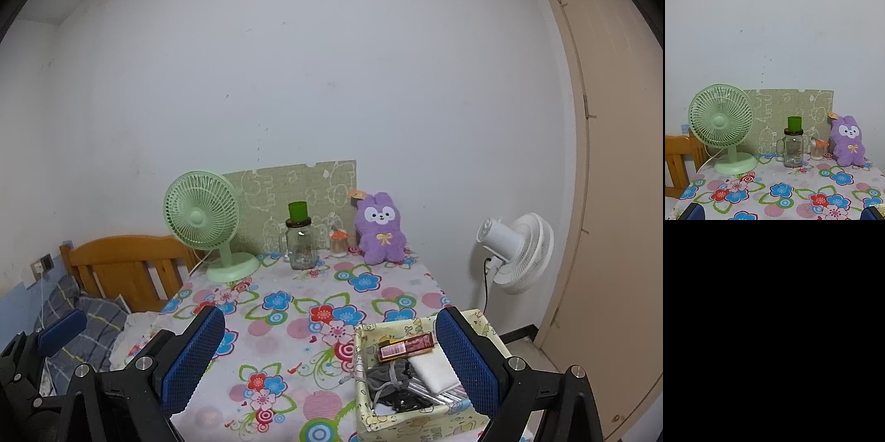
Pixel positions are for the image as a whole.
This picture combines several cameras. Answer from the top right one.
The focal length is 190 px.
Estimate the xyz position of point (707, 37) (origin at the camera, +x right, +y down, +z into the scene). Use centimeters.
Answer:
(-28.7, -32.9, 73.7)

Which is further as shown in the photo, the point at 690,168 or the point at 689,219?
the point at 690,168

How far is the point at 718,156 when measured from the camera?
32.02 inches

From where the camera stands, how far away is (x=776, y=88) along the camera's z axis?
78.5 cm

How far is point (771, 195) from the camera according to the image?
1.676 feet

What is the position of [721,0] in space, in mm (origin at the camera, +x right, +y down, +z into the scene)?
(-231, -499, 706)

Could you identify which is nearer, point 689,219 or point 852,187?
point 689,219

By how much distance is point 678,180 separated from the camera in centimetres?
80.7

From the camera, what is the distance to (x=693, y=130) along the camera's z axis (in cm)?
58.6

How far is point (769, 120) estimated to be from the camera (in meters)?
0.81

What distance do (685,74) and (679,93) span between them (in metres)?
0.09

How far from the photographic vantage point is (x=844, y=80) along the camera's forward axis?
77.8cm

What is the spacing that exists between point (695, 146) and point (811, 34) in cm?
69.5

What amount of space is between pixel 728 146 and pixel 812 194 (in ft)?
1.04

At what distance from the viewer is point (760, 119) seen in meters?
0.80

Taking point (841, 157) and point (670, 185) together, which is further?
point (670, 185)

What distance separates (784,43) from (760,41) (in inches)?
3.77
